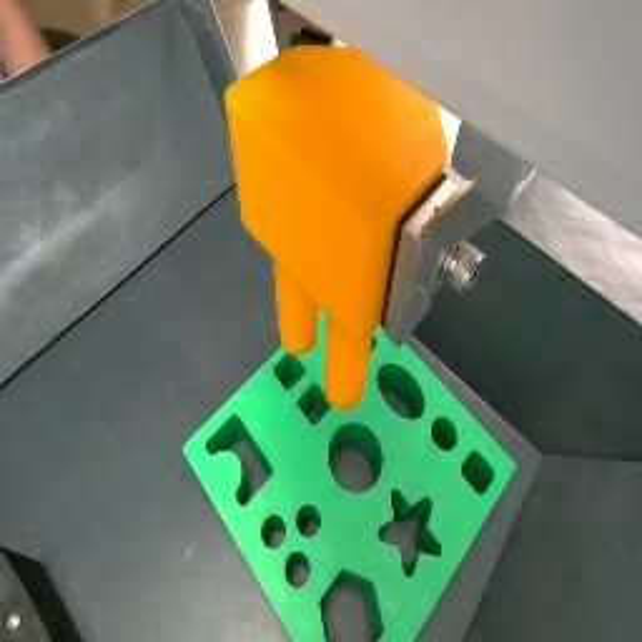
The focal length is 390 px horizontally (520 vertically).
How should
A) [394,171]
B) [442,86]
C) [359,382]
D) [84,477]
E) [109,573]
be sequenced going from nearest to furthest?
[442,86]
[394,171]
[359,382]
[109,573]
[84,477]

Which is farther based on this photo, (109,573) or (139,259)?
(139,259)

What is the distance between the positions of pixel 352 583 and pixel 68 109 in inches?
20.57

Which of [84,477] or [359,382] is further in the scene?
[84,477]

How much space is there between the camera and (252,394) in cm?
39.9

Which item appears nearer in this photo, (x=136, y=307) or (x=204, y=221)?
(x=136, y=307)

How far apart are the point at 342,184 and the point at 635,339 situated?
1.083 ft

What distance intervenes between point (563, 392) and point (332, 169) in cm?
36.7

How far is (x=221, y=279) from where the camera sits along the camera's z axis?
524 millimetres

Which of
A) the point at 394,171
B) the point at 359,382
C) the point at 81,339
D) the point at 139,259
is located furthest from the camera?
the point at 139,259

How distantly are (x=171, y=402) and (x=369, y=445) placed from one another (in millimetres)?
226

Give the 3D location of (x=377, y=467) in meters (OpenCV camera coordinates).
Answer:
(0.065, 0.112, 0.397)

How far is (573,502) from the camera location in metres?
0.37

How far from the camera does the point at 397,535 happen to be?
15.32 inches

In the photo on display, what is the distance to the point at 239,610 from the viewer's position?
36.2 cm

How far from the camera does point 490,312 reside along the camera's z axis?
397 millimetres

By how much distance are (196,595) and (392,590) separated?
18.2 centimetres

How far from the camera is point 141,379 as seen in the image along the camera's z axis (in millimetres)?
459

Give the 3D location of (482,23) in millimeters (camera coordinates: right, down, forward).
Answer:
(26, -35, 61)

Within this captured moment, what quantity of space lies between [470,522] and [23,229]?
540 mm

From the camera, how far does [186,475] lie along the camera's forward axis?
0.41 meters

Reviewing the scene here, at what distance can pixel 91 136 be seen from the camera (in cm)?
49.3

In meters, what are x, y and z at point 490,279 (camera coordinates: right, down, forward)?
(0.172, -0.030, 0.381)
